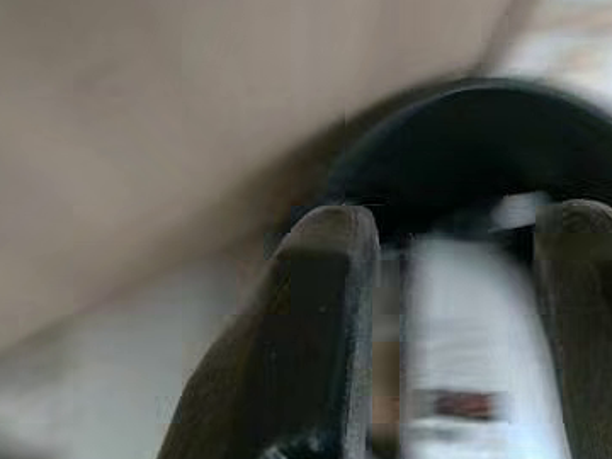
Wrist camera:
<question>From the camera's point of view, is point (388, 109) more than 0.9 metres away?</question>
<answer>No</answer>
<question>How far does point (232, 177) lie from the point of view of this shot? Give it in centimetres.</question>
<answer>Around 47.9 centimetres</answer>
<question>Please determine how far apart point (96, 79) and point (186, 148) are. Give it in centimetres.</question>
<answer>Around 11.5 centimetres</answer>
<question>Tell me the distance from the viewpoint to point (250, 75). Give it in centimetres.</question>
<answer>Around 34.7 centimetres</answer>
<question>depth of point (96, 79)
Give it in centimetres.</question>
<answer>Around 28.1 centimetres</answer>
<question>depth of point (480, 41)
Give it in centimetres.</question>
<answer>Around 46.2 centimetres</answer>
